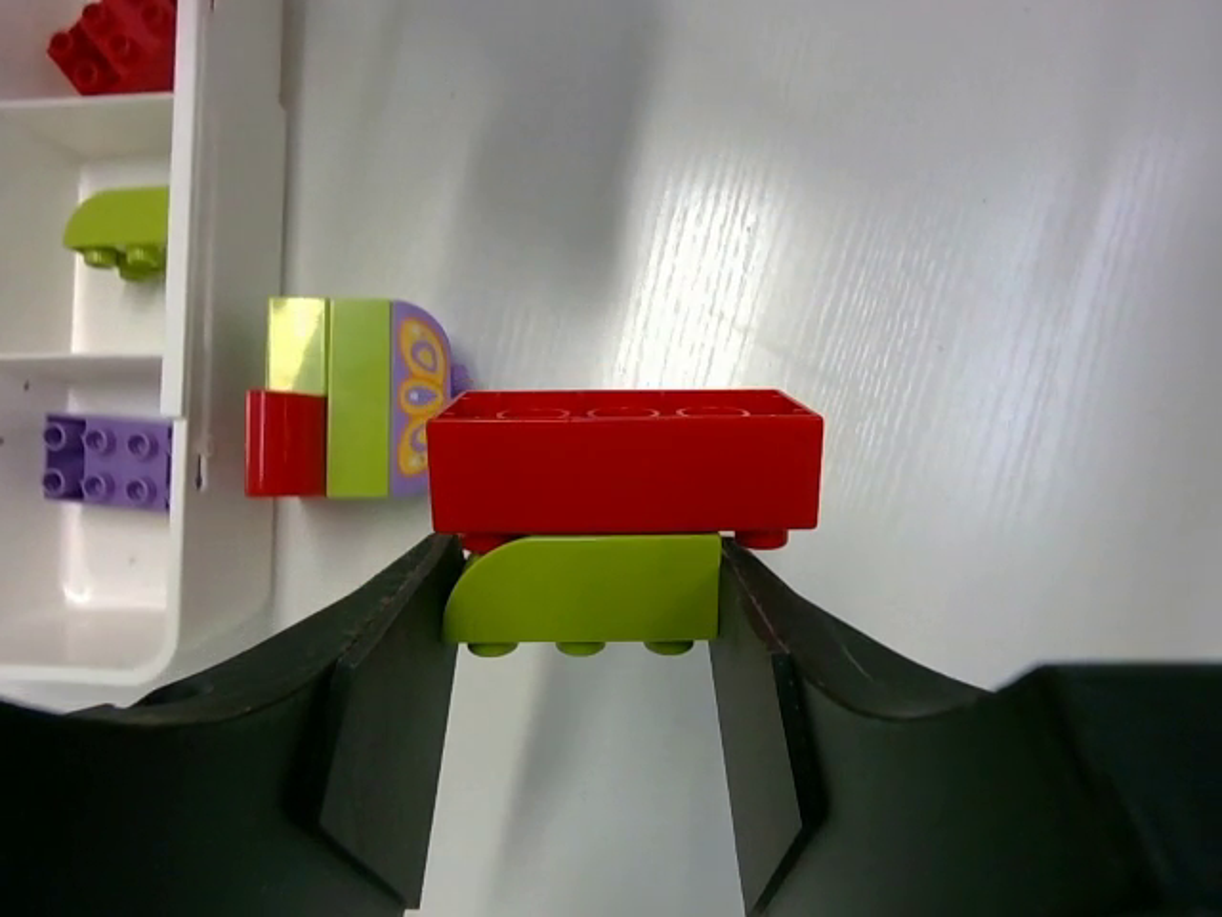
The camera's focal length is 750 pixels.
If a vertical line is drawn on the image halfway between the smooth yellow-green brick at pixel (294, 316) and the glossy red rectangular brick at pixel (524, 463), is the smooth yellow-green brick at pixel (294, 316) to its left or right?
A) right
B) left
B
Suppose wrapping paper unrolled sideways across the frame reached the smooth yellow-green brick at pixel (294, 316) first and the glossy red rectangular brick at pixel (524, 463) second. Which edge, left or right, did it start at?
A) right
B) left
B
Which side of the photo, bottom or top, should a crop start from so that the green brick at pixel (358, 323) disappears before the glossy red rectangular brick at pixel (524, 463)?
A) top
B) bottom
A
